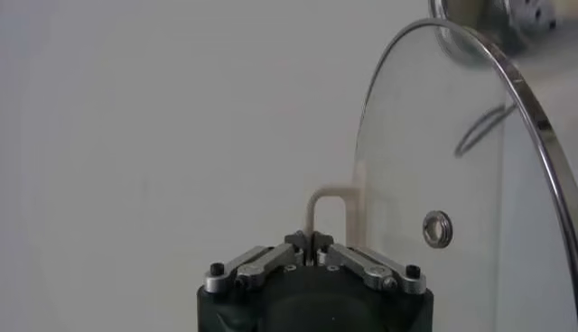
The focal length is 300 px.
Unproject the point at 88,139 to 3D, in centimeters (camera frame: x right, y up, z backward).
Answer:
(-35.3, 4.9, -51.4)

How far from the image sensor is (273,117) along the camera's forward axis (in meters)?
0.52

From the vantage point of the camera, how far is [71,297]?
50.4 cm

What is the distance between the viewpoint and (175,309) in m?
0.51

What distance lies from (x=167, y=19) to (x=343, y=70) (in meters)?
0.33

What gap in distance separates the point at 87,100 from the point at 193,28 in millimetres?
225

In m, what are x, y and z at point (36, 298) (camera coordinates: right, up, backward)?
(-0.433, -0.223, -0.501)

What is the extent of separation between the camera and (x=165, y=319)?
1.662 ft

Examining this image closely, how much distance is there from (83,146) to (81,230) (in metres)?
0.14

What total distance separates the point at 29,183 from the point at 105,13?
323 millimetres

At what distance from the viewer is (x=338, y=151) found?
1.687 feet

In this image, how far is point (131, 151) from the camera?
0.52 m

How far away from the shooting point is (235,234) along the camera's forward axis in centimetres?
51.2

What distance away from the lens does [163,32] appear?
0.52 metres

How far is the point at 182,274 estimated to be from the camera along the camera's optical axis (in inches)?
20.08

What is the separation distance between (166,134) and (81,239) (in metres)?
0.23

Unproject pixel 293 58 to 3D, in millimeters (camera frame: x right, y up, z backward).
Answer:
(6, 193, -524)

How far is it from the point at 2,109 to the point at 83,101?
13.6 centimetres
